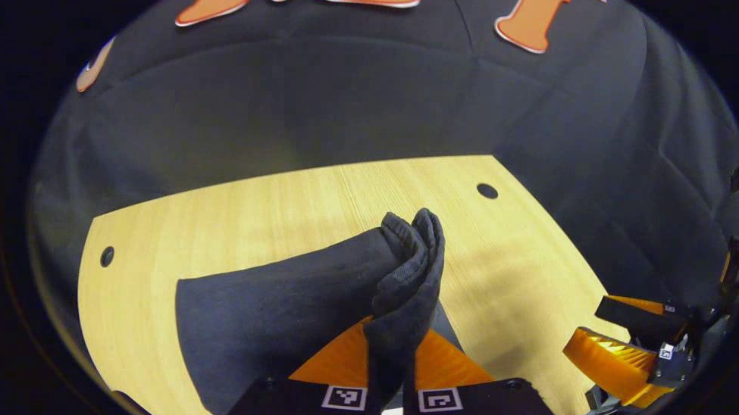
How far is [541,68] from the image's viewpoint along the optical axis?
295mm

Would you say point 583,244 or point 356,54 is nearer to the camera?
point 356,54

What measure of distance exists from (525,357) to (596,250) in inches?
33.07

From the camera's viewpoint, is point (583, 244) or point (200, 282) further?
point (583, 244)

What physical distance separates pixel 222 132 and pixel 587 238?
1.249 m

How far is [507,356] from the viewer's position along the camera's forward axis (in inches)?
8.93

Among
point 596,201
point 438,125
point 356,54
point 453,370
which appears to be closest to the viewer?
point 453,370

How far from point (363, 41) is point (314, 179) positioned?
0.298 m

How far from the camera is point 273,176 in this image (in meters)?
0.471

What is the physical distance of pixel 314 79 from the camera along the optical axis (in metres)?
0.325

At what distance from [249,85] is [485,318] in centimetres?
53.2

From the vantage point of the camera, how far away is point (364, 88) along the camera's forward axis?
1.135 feet

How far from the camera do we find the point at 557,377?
0.606 feet

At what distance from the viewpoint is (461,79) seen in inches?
13.17

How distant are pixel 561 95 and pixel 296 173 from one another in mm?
596

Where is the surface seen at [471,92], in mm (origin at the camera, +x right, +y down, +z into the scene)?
(171, -235, 355)

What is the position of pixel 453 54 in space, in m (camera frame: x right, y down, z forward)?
(0.124, -0.281, 0.296)

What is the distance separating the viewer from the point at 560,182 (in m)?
0.606

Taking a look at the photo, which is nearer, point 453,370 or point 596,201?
point 453,370

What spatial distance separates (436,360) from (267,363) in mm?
198

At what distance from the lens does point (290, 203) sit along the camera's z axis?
41.9cm

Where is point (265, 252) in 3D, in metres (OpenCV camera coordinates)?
(-0.160, 0.075, 0.342)

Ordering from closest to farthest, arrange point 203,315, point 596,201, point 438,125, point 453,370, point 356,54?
point 453,370, point 203,315, point 356,54, point 438,125, point 596,201
